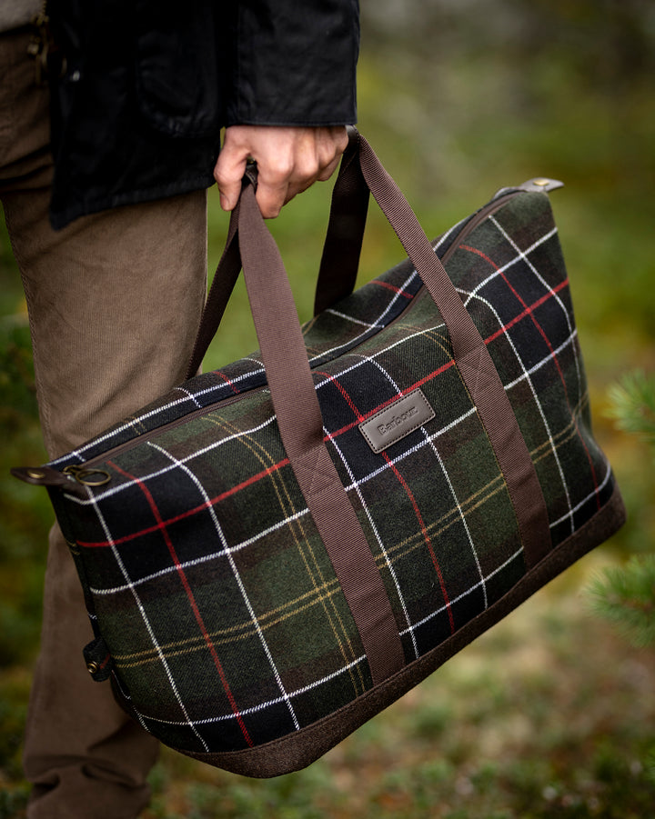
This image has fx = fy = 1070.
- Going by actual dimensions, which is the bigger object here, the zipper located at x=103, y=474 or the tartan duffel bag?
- The tartan duffel bag
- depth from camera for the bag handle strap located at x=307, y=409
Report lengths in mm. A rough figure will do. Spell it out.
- Nine hundred seventy-three millimetres
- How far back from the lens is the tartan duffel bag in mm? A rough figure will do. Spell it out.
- Nine hundred ninety-three millimetres
